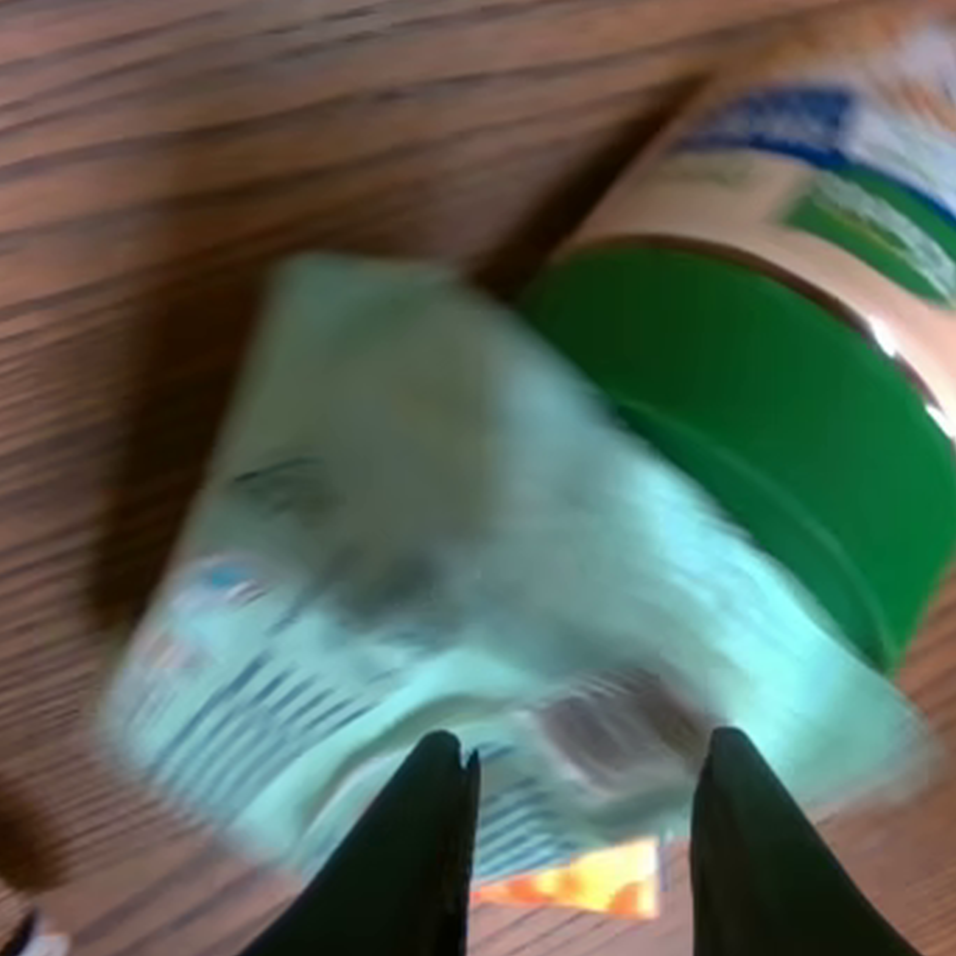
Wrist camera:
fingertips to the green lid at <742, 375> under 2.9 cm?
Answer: no
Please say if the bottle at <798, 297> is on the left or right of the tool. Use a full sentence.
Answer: From the hand's current position, the bottle at <798, 297> is to the right.
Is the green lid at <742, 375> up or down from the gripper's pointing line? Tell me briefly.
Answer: Move up.
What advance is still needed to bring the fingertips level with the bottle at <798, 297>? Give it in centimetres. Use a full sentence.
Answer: Looking down the gripper's axis, the fingertips are behind the bottle at <798, 297> by 5.2 cm.
